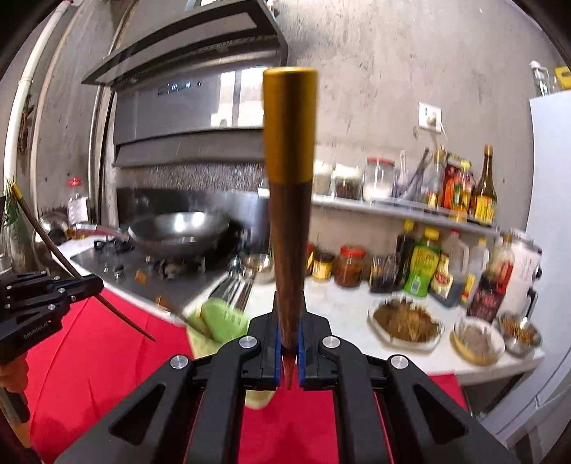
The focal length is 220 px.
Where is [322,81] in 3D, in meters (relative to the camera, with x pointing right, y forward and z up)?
(0.124, 0.628, 0.520)

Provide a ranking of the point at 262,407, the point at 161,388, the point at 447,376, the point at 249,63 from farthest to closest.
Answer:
the point at 249,63 > the point at 447,376 > the point at 262,407 > the point at 161,388

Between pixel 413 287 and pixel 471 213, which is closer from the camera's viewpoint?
pixel 471 213

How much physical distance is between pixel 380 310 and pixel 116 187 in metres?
1.378

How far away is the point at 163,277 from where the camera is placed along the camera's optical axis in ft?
2.068

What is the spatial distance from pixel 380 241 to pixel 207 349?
64.2 cm

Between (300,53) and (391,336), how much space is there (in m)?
0.931

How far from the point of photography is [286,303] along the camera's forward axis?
0.064 m

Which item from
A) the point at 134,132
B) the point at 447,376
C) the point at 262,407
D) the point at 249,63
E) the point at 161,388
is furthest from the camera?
the point at 134,132

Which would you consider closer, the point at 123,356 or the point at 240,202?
the point at 123,356

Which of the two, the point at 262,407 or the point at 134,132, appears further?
the point at 134,132

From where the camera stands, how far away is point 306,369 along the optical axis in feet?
0.213

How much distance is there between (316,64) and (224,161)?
500 mm

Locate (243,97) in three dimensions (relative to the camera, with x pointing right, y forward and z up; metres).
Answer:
(-0.143, 0.650, 0.463)

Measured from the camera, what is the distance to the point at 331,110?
2.138ft

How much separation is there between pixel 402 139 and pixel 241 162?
57.0 cm

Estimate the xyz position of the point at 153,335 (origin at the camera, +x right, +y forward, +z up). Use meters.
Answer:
(-0.300, 0.396, -0.228)

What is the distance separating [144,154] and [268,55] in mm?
685

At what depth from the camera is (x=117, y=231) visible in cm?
49.9

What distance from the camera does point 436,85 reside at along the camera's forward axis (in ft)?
1.696

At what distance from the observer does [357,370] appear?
5.9 centimetres

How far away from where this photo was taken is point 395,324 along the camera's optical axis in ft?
1.545

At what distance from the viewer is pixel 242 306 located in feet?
1.855
